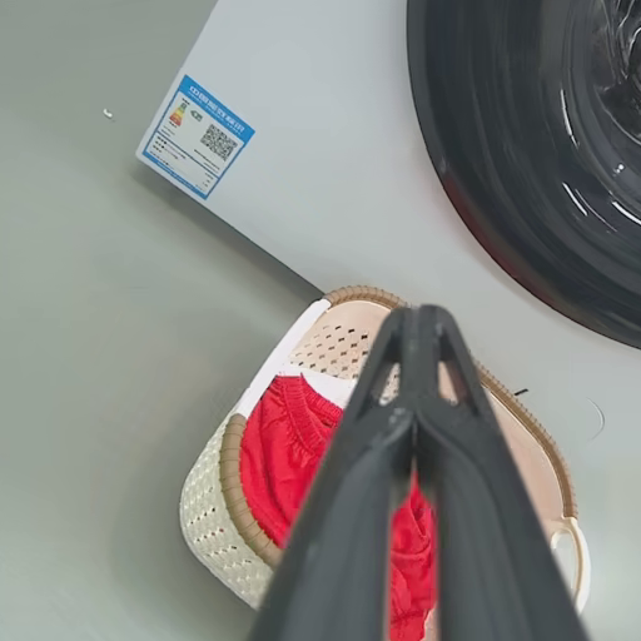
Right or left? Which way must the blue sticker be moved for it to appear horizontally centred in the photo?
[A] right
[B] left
[A] right
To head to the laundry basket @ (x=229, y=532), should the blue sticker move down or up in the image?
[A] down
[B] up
[A] down
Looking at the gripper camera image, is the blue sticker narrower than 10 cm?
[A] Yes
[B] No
[A] Yes
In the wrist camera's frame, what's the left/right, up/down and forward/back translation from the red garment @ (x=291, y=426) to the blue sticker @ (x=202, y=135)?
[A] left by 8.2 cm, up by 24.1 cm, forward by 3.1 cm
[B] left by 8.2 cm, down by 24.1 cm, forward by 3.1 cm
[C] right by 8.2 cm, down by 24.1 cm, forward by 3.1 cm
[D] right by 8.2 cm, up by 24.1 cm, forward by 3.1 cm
[A] left by 8.2 cm, up by 24.1 cm, forward by 3.1 cm
